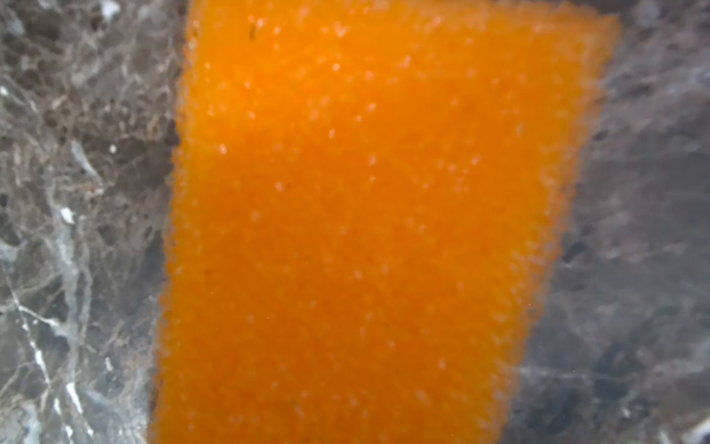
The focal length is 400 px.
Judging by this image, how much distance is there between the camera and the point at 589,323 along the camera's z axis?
0.099 meters

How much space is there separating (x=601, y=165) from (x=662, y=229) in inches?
0.75

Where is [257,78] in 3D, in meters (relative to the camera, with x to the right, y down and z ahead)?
(-0.022, -0.029, 0.088)

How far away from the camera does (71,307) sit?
8.9 centimetres

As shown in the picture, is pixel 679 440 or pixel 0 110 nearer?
pixel 0 110

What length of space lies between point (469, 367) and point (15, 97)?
12.2 centimetres

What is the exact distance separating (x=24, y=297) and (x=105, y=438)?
0.041m

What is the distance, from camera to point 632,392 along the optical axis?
10.2cm

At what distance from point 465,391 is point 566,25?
7.6 centimetres

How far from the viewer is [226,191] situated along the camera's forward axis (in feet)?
0.289

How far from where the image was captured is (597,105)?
0.094 meters

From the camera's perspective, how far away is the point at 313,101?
0.294 feet

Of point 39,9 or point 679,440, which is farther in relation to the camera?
point 679,440

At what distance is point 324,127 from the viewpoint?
0.295 ft

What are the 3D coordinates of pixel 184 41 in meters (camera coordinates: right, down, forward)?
(-0.038, -0.037, 0.086)

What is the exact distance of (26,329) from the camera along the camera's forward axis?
89 millimetres
